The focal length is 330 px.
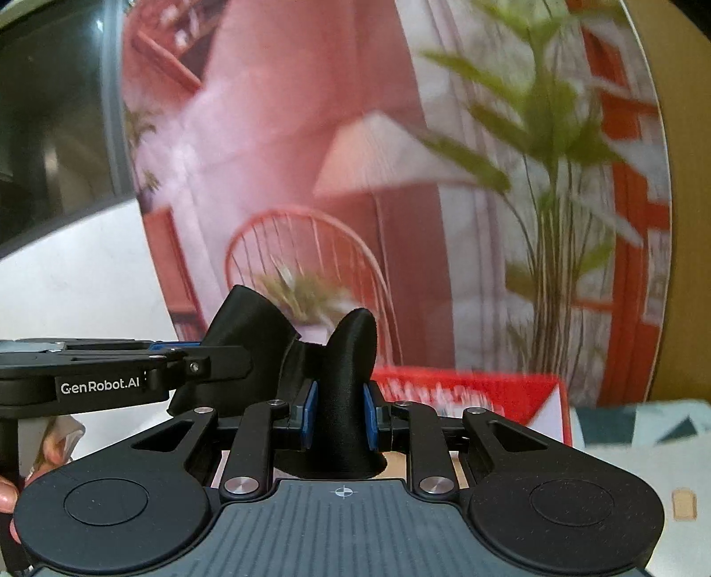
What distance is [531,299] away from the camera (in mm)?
464

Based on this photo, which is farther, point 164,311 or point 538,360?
point 164,311

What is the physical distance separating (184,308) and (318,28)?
79.8cm

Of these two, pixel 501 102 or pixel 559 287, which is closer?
pixel 501 102

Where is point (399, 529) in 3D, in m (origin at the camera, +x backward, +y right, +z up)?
(-0.045, 0.009, -0.036)

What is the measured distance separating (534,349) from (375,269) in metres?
0.313

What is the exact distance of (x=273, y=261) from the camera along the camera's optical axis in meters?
0.677

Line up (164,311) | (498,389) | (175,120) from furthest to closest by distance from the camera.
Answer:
(164,311) > (175,120) > (498,389)

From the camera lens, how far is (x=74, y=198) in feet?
3.123

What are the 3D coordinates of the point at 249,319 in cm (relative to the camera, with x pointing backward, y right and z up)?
(-18.2, -5.2, -0.6)

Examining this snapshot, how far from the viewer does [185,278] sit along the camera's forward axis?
84.3 cm

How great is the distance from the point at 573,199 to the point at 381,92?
0.331m

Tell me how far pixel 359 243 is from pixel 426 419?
507 millimetres

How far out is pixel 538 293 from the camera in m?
0.454

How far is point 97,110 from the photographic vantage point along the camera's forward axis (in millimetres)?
909

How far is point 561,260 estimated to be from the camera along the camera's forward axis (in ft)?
1.356

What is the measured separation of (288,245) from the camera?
2.110 feet

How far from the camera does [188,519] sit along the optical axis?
0.143ft

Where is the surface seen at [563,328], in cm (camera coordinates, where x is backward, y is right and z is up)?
(-45.0, 35.8, -3.0)

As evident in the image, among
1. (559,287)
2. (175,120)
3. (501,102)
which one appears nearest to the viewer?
(501,102)

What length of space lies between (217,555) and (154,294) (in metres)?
1.231

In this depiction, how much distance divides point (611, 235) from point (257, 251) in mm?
661
